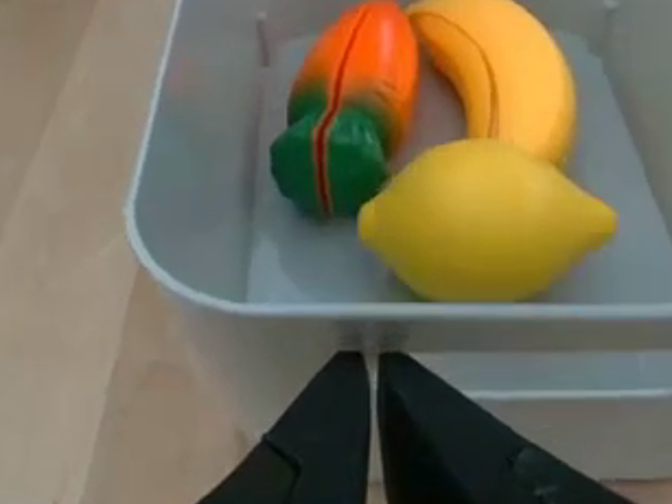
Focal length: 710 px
Operator: Set the gripper width for the orange carrot at <351, 77>: how wide is it?
Robot: 1.4 inches
Operator: What's the distance from my viewpoint to the lemon at <482, 222>?
Robot: 6.8 inches
Operator: I need the actual distance from the orange carrot at <351, 77> to the lemon at <482, 222>, not the on-screen one.
Robot: 2.6 inches
Operator: What depth does the camera see the yellow banana at <506, 60> at?
Robot: 8.3 inches
